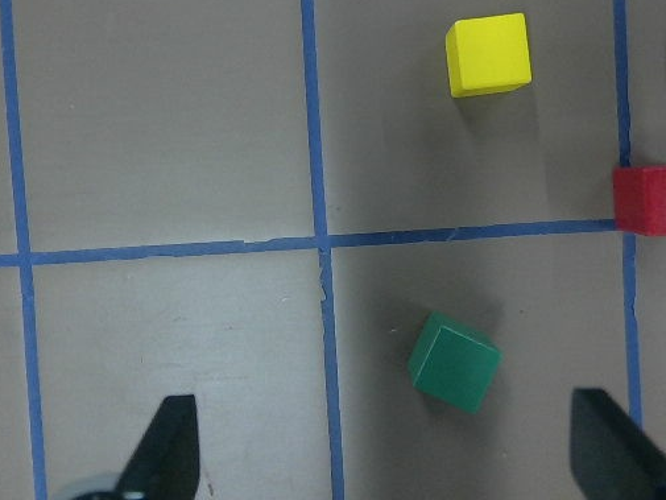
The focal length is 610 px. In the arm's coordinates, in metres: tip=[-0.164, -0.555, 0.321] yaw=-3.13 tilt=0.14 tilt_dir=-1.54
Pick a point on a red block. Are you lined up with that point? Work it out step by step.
Red block: pixel (661, 199)
Spot straight below the gripper: (353, 267)
Gap right in the picture ≈ 0.220 m
Gap up in the picture ≈ 0.048 m
Picture right, in the arm's axes = (cos(yaw), sin(yaw)) = (cos(-3.13), sin(-3.13)) = (-1.000, -0.012)
Picture up, in the arm's axes = (-sin(yaw), cos(yaw)) = (0.012, -1.000)
Move = gap right * picture right + gap up * picture up = 0.220 * (-1.000, -0.012) + 0.048 * (0.012, -1.000) = (-0.219, -0.051) m
Goal = tip + move = (-0.164, -0.555) + (-0.219, -0.051) = (-0.383, -0.606) m
Distance to move = sqrt((-0.219)^2 + (-0.051)^2) = 0.225 m
Lined up (within 0.02 m)? 0.225 >= 0.02, so no
